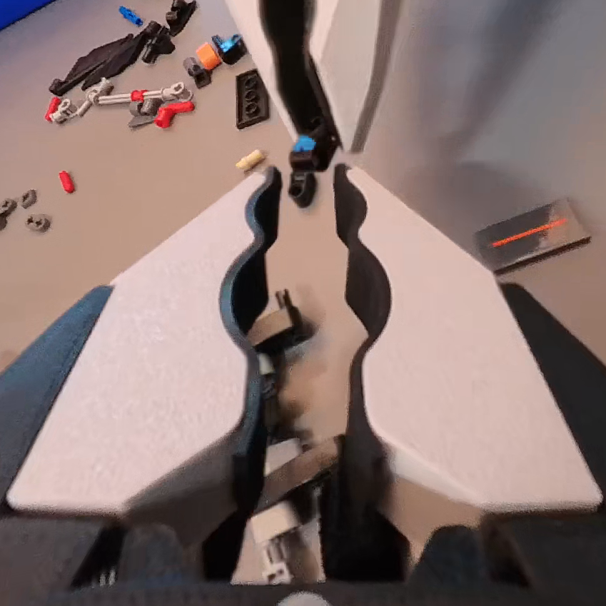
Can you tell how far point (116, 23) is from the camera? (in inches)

From where the picture was taken, point (116, 23) is about 13.4 inches away.

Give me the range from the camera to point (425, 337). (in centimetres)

The camera is separated from point (425, 337) by 8.5 centimetres.

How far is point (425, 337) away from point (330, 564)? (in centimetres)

Point (425, 337) and point (330, 564) are 11.6 centimetres apart.

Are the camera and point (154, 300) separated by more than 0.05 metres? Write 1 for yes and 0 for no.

1

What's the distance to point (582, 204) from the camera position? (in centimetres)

The distance between the lens and point (582, 204) is 18.2 centimetres.

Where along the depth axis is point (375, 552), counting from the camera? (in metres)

Seen from the camera, point (375, 552) lies at a depth of 0.175 metres.

